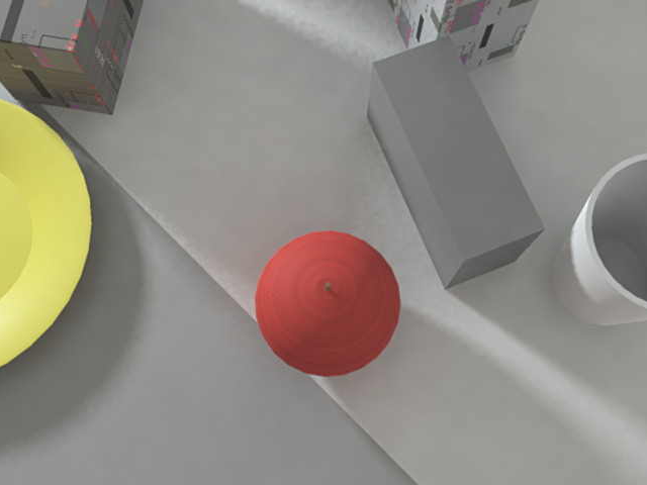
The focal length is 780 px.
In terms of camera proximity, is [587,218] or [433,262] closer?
[587,218]

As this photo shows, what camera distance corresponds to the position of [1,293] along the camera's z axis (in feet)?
1.489

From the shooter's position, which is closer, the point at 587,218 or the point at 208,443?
the point at 587,218

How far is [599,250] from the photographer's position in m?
0.459

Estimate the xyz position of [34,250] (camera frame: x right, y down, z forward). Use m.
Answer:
(-0.170, 0.005, 0.460)

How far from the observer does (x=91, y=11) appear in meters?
0.428

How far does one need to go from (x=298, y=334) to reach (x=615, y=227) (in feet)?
0.656

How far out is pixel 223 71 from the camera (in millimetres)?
498

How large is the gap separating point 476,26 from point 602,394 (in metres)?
0.221

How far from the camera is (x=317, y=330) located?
0.383 meters

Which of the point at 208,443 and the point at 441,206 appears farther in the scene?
the point at 208,443

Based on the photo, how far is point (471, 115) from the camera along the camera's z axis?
0.413 m

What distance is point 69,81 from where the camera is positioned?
45.0 cm

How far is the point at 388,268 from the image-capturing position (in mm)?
408

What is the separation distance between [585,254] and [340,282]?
0.119m

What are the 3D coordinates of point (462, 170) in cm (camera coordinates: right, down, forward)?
(7.3, -3.8, 40.5)

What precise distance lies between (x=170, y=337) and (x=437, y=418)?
0.524 feet
